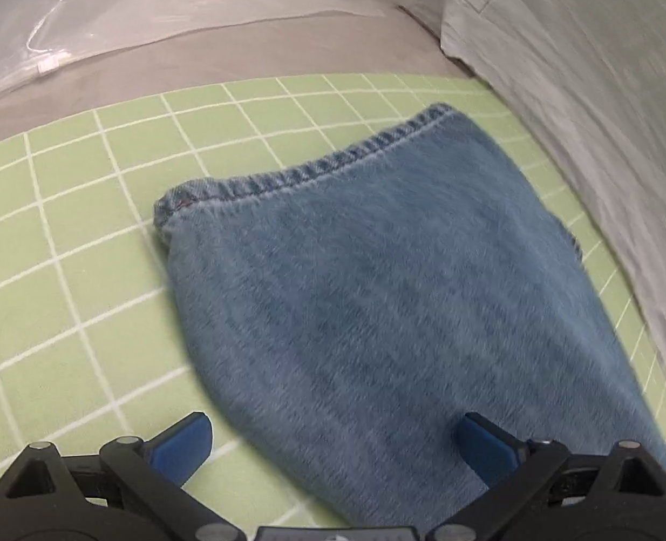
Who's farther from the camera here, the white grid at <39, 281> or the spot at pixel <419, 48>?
The spot at pixel <419, 48> is deeper.
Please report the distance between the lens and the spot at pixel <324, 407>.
0.15 meters from the camera.
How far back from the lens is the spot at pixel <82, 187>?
0.18 meters, roughly.
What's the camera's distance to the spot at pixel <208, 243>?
0.17 meters.
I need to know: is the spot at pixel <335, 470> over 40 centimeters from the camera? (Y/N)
N
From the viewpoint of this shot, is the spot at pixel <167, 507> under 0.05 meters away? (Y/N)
N
